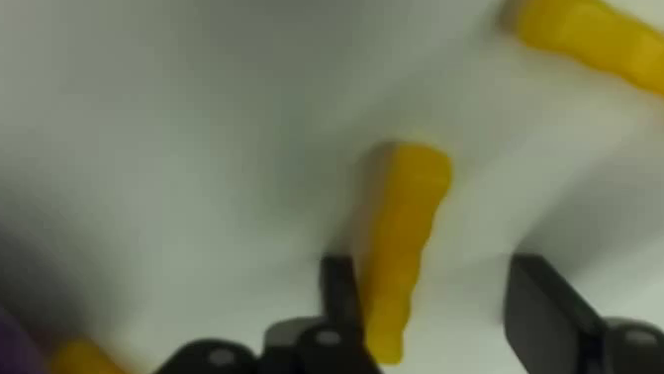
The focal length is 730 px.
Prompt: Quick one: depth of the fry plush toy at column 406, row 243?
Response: about 16.3 centimeters

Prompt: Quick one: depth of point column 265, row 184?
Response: about 16.4 centimeters

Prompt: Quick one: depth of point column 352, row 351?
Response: about 12.2 centimeters

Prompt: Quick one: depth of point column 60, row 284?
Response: about 17.5 centimeters

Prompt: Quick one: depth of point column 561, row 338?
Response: about 13.7 centimeters

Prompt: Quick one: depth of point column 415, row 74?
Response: about 15.3 centimeters

